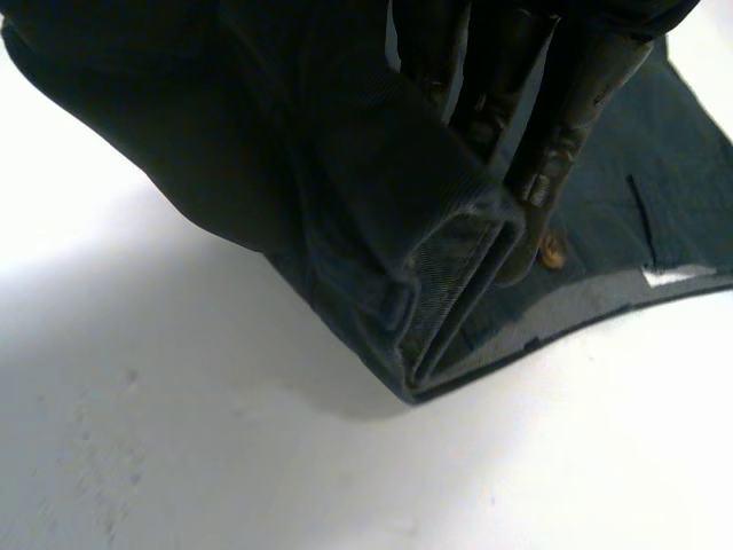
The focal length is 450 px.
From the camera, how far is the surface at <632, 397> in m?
0.362
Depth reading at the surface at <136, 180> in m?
0.332
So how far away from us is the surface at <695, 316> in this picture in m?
0.393
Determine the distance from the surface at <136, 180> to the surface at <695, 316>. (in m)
0.476
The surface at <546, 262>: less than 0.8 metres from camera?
Yes
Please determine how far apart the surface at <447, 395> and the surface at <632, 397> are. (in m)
0.157
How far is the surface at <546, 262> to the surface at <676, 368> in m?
0.148
